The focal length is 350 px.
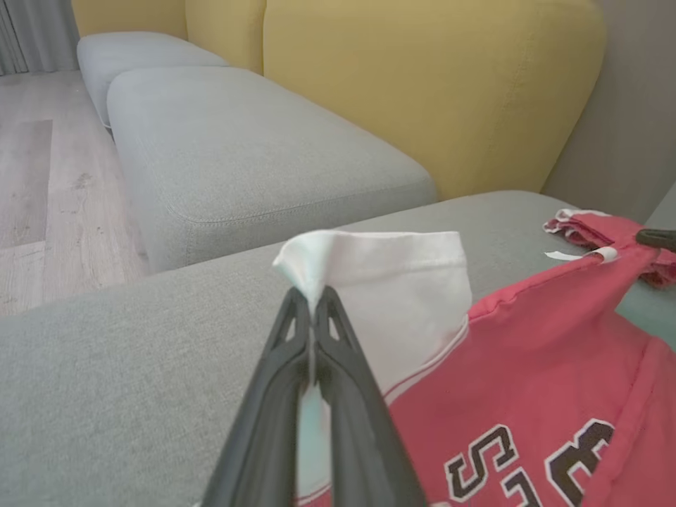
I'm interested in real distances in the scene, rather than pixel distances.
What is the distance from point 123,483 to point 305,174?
51.5 cm

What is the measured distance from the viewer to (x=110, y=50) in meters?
1.46

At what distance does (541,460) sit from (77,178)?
5.050 feet

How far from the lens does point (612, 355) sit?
0.31m

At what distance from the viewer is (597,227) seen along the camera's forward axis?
1.460ft

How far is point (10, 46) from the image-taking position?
91.39 inches

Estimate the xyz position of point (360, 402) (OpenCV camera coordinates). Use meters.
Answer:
(0.004, 0.029, 0.066)

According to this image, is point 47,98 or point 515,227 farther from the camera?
point 47,98

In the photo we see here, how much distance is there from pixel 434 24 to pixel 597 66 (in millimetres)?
339

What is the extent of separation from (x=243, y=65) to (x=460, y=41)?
115.3 cm

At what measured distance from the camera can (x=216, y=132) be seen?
700mm

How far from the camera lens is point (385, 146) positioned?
0.78 meters

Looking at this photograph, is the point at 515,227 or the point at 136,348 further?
the point at 515,227

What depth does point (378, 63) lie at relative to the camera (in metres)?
0.89

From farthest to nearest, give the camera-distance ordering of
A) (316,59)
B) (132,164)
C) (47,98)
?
(47,98), (316,59), (132,164)

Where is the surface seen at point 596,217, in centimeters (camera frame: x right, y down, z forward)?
(33.3, -4.7, 46.4)

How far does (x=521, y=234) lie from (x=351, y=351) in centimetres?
47.7

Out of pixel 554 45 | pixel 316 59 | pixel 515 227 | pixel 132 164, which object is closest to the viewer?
pixel 515 227

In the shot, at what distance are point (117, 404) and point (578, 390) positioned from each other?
0.35 metres

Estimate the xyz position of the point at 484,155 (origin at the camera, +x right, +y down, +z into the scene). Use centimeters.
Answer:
(29.7, -19.9, 73.3)

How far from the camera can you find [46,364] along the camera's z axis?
23.9 centimetres

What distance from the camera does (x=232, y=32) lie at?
155.1cm

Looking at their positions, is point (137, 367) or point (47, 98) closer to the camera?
point (137, 367)
